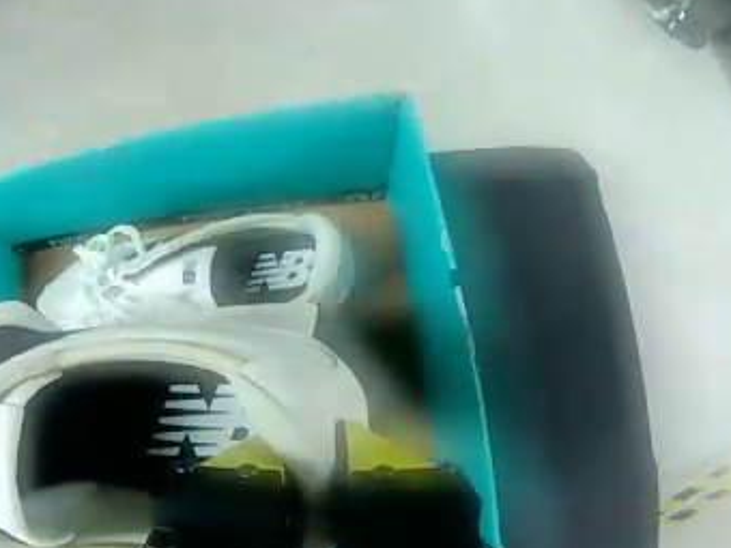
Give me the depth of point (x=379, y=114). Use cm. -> 28.6cm.
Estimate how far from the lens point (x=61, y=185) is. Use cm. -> 28.5cm.
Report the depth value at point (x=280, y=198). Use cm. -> 38.2cm.
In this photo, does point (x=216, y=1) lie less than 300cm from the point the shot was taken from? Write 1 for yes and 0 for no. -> 1
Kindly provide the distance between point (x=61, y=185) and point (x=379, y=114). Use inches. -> 9.6in.
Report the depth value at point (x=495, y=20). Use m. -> 1.429m.
